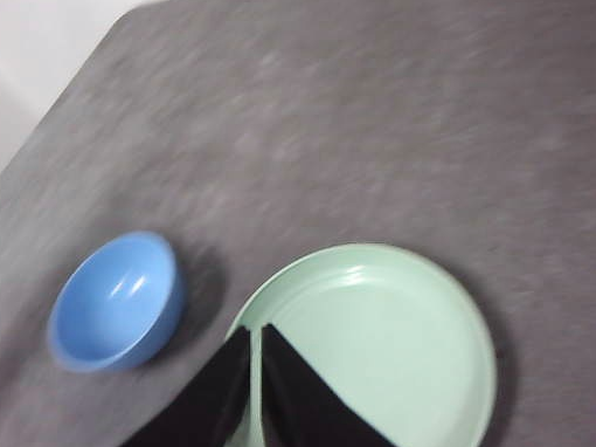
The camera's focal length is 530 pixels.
the plate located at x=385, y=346 above/below tool axis (wrist cam):
6.1 inches down
depth at the plate:
15.0 inches
approach-axis distance from fingertips to the bowl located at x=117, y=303:
14.0 inches
left/right shift for the bowl:
5.4 inches to the left
required lateral move for the plate:
right
